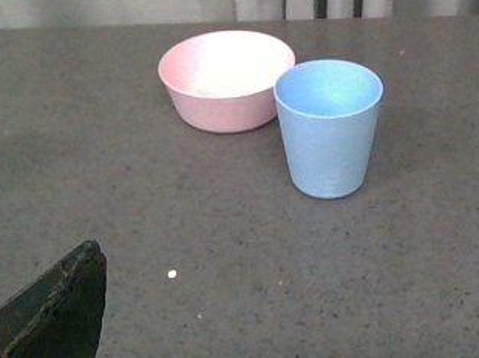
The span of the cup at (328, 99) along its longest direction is 10.3 centimeters.
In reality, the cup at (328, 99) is 6.4 centimeters wide.
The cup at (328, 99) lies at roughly 46.9 centimeters from the camera.
